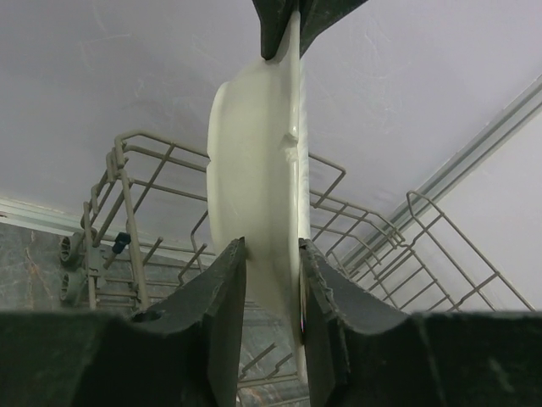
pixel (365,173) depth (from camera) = 0.60 metres
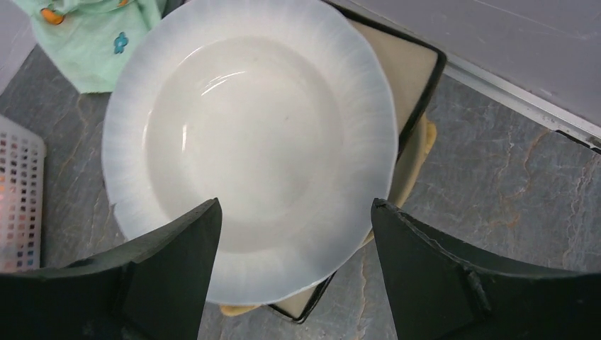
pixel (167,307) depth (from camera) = 0.09 metres
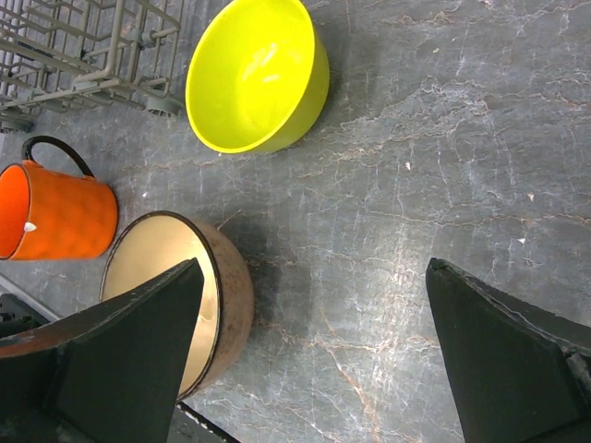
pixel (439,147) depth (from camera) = 0.24 metres
